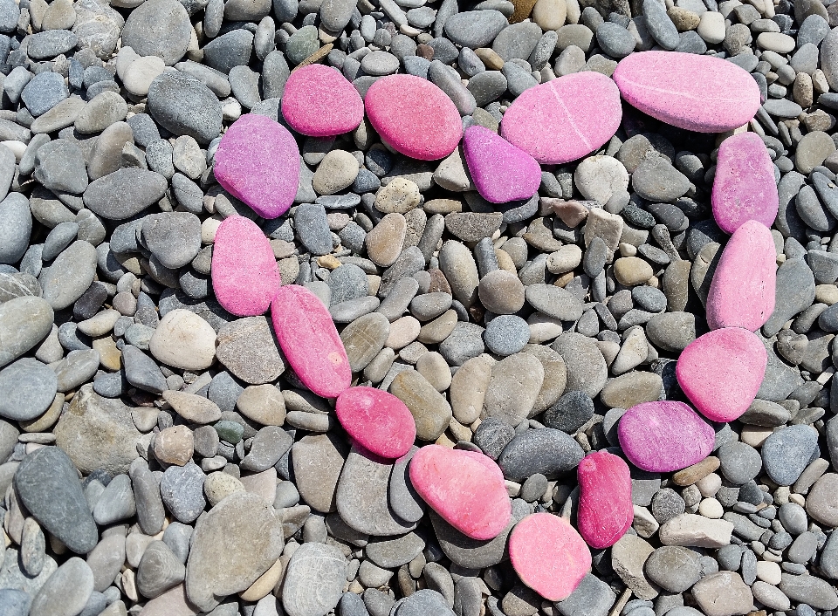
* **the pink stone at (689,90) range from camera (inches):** 20.1
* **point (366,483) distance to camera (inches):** 18.1
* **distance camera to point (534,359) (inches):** 19.0
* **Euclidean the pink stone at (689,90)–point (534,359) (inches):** 6.1
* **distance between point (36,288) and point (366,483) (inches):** 7.2
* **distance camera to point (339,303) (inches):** 19.3
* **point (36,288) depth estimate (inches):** 19.1
